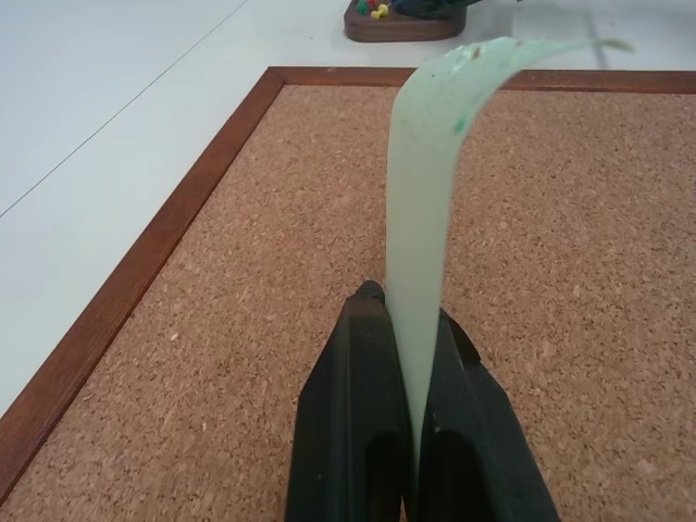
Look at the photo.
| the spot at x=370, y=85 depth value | 24 cm |
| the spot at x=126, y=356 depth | 14 cm |
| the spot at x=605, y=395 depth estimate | 12 cm |
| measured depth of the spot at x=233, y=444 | 12 cm |
